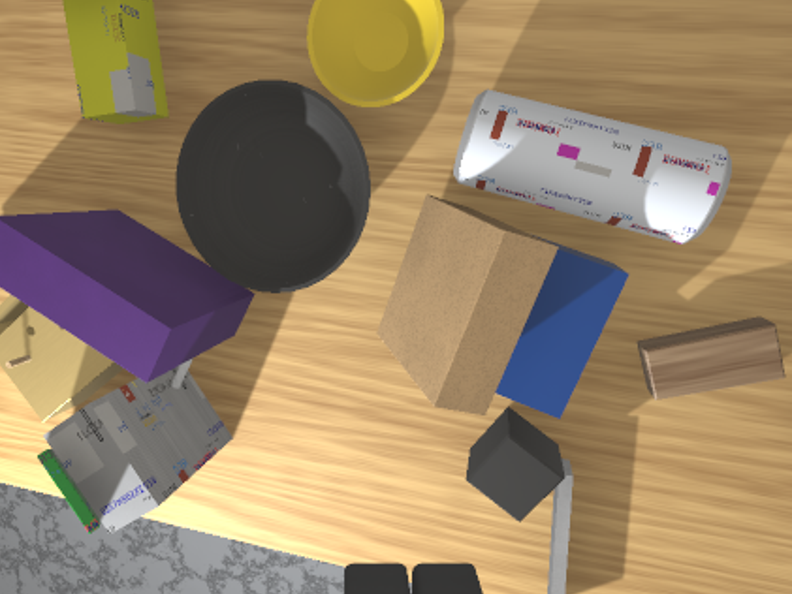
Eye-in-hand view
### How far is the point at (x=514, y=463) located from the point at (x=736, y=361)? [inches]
5.4

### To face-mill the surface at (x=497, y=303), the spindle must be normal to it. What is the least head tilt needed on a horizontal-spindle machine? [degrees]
59

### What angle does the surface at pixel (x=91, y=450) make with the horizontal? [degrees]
0

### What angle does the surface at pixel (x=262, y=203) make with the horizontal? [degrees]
0

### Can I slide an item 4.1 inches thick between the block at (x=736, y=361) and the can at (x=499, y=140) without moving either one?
No

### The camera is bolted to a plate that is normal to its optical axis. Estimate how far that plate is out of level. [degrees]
14

